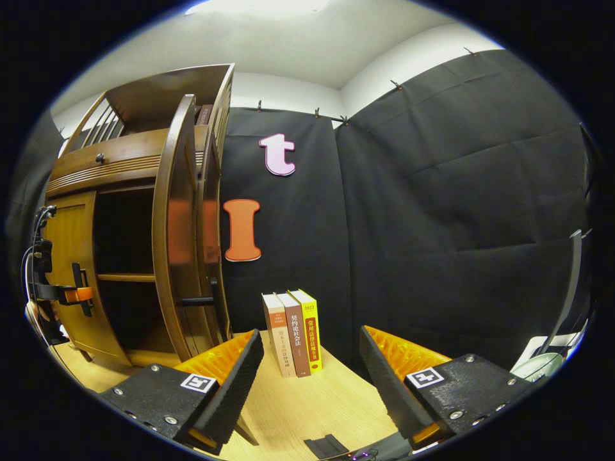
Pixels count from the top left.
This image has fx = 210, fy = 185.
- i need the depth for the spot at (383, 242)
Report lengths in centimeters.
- ~94.0 cm
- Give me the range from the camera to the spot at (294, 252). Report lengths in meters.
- ~1.024 m
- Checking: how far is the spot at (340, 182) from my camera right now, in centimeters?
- ~116.2 cm
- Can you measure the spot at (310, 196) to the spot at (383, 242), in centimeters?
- ~47.0 cm
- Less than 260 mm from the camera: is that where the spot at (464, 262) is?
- nope
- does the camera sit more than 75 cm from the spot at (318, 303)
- yep
